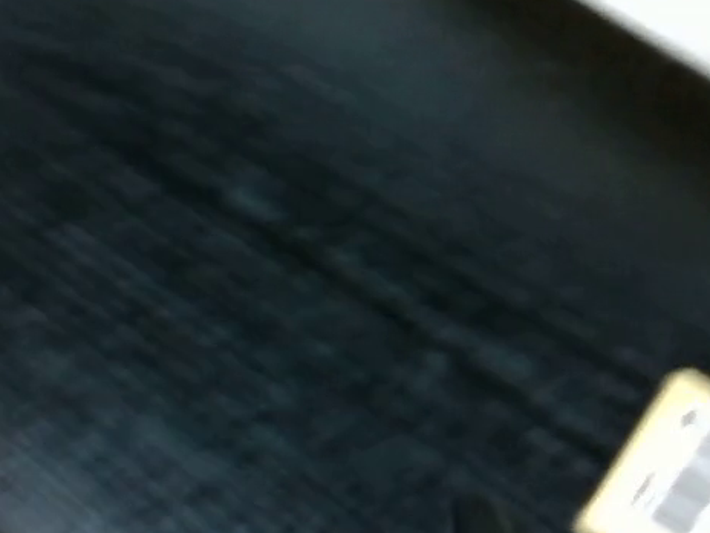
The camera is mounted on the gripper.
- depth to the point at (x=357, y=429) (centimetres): 20.4
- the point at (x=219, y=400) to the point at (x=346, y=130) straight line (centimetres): 6.8
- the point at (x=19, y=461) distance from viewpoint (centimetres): 21.4
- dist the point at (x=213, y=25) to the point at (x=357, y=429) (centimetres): 10.0
